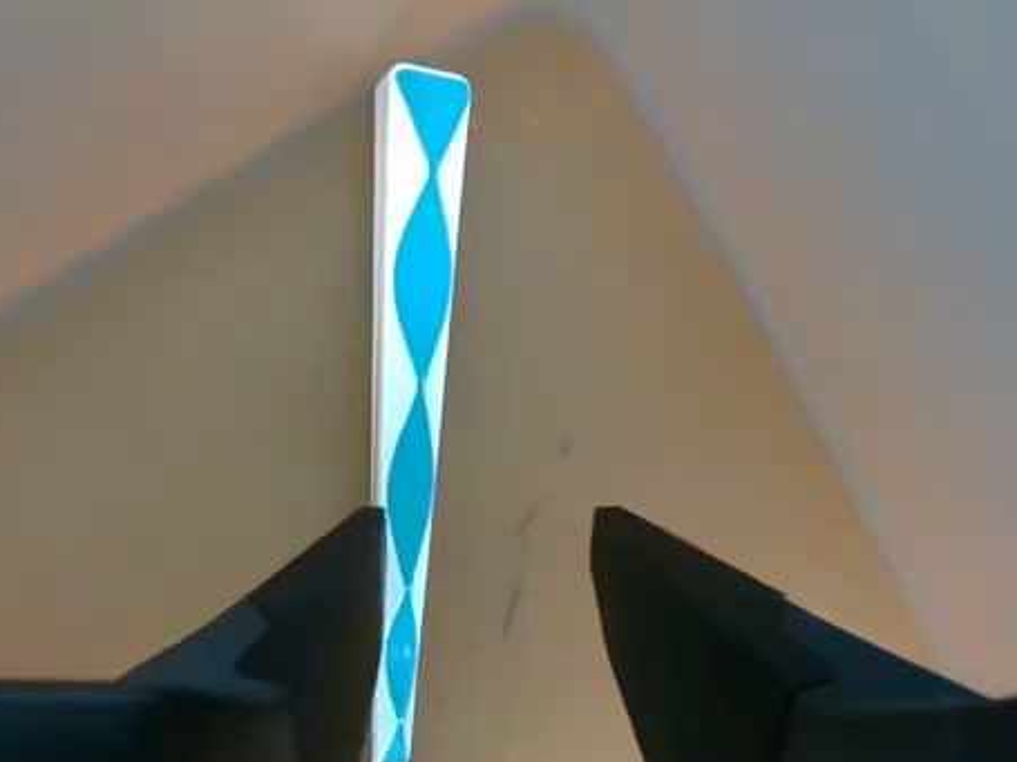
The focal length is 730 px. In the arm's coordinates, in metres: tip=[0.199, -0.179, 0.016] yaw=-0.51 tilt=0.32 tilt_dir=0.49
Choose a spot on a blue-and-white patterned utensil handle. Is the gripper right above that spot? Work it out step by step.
Blue-and-white patterned utensil handle: at (414, 356)
Going straight down, the gripper lands at: (439, 491)
Offset right in the image ≈ -0.006 m
Offset up in the image ≈ 0.027 m
Image right, in the arm's axes = (cos(yaw), sin(yaw)) = (cos(-0.51), sin(-0.51)) = (0.873, -0.488)
Image up, in the arm's axes = (-sin(yaw), cos(yaw)) = (0.488, 0.873)
Move = offset right · image right + offset up · image up = -0.006 · (0.873, -0.488) + 0.027 · (0.488, 0.873) = (0.008, 0.026) m
New position = tip + move = (0.199, -0.179) + (0.008, 0.026) = (0.207, -0.153) m
Distance to move = √(0.008² + 0.026²) = 0.027 m
Lined up (within 0.02 m)? 0.027 ≥ 0.02, so no
